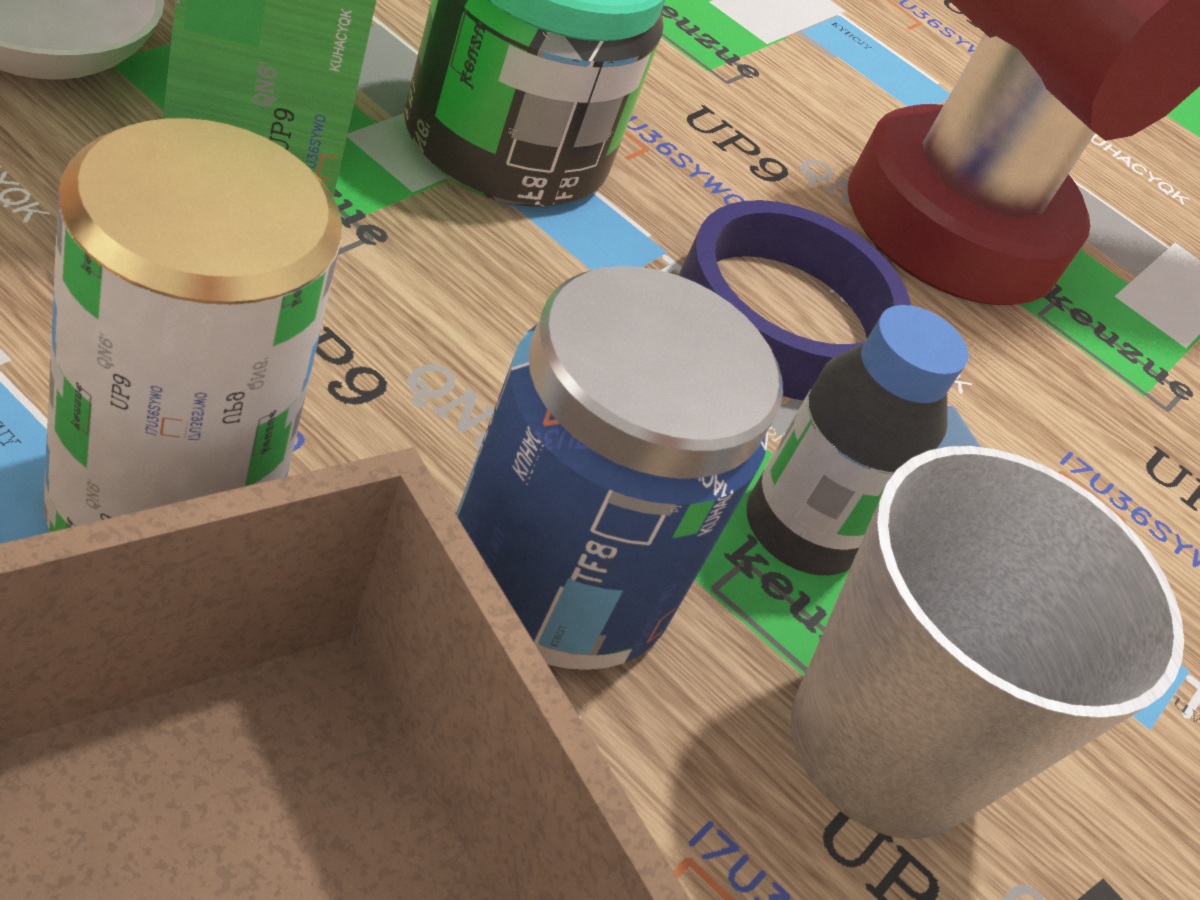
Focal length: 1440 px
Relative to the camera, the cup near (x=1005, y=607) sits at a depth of 44.3cm.
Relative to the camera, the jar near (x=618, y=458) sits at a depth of 36.8cm.
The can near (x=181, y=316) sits 32.8cm from the camera.
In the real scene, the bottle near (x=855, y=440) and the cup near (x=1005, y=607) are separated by 6.9cm, point to point.
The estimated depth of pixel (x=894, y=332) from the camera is 44.1cm.
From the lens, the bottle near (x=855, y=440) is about 44.9cm away.
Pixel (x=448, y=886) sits 37.3cm from the camera.
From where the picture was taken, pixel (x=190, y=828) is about 36.3cm away.
